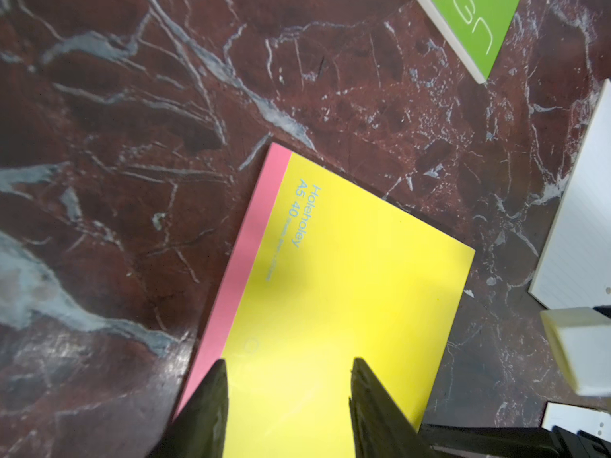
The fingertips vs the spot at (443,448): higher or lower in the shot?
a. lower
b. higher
b
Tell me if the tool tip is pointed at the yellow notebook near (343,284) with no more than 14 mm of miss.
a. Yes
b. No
b
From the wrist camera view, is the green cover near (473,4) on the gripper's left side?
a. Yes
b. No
b
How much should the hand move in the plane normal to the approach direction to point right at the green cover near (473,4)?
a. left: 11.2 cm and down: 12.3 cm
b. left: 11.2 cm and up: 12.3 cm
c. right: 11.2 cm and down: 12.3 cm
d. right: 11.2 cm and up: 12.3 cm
d
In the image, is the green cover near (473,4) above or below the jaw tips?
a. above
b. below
a
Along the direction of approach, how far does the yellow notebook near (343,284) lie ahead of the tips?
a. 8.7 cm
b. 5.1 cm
b
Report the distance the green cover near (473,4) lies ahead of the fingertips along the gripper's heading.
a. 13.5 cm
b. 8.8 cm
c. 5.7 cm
a
